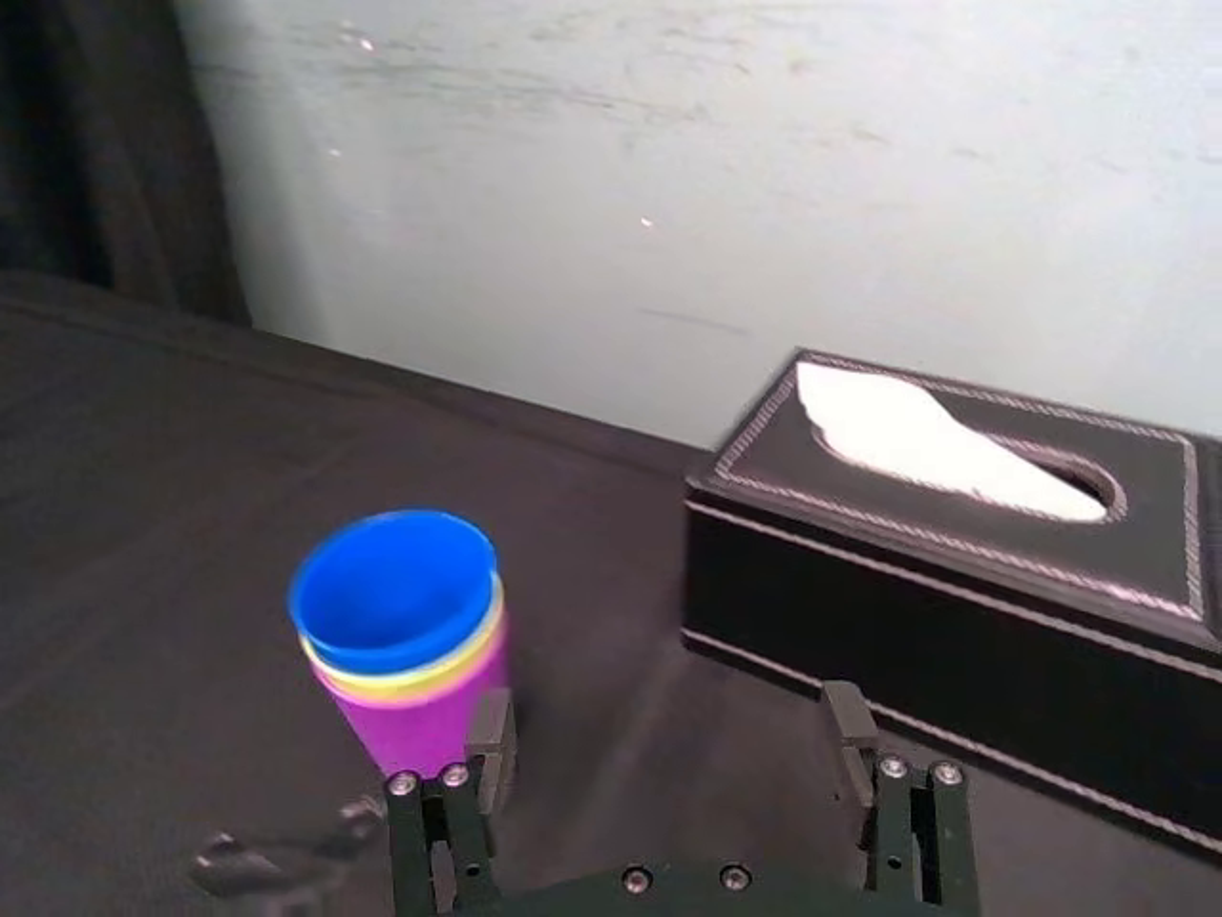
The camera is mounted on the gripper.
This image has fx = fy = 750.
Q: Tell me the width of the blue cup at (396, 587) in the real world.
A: 6.2 cm
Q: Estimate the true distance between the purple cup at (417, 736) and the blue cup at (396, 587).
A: 5.4 cm
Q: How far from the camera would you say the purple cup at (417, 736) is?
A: 23.6 cm
